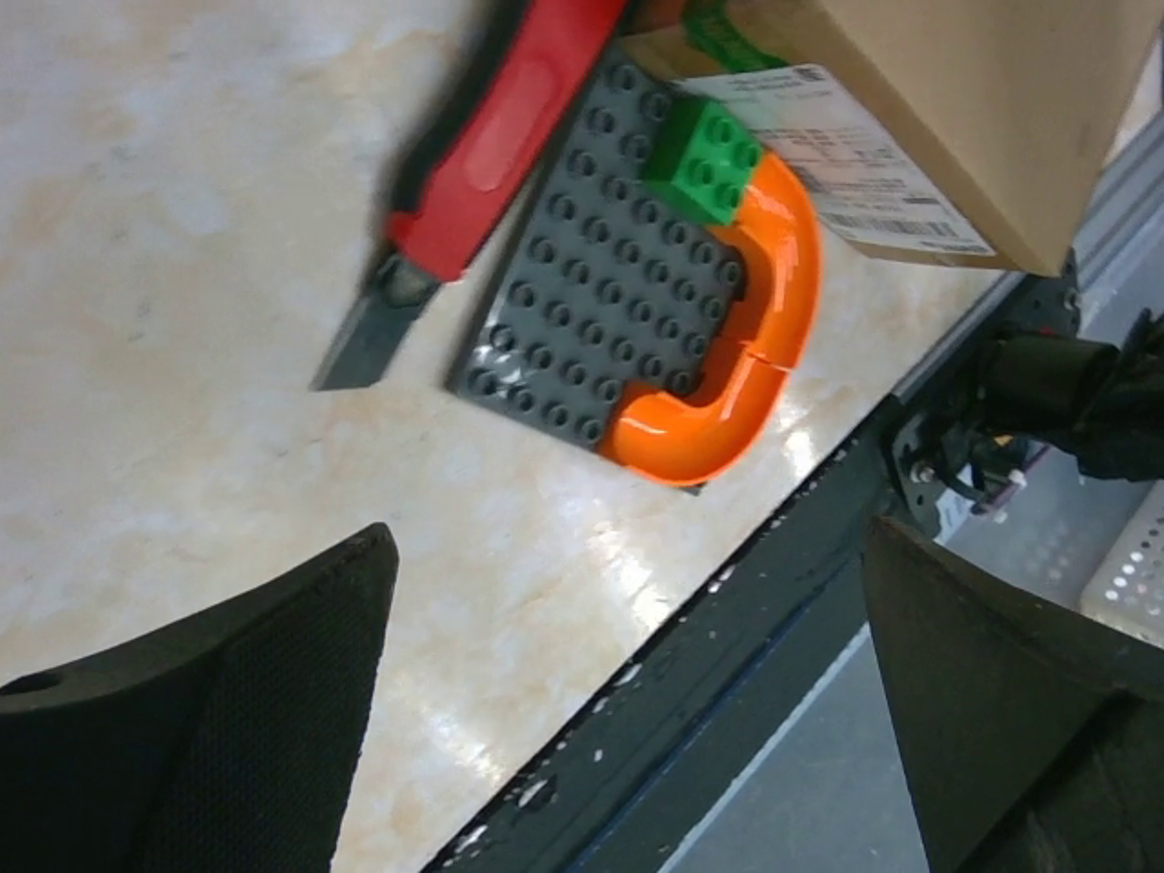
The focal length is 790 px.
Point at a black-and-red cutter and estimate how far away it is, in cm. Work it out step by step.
Pixel: (468, 168)
Endpoints: (412, 157), (503, 213)
Size in pixels = √((503 - 412)² + (213 - 157)²) = 107 px
Physical size ≈ 3.1 cm
Distance from the camera = focal length · physical size / size in pixels = 790 · 3.1 / 107 = 22.9 cm
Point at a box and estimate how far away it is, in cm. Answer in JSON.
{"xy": [933, 104], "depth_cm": 23.2}
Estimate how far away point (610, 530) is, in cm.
32.8
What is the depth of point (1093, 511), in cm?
64.2
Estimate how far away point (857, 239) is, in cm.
35.7
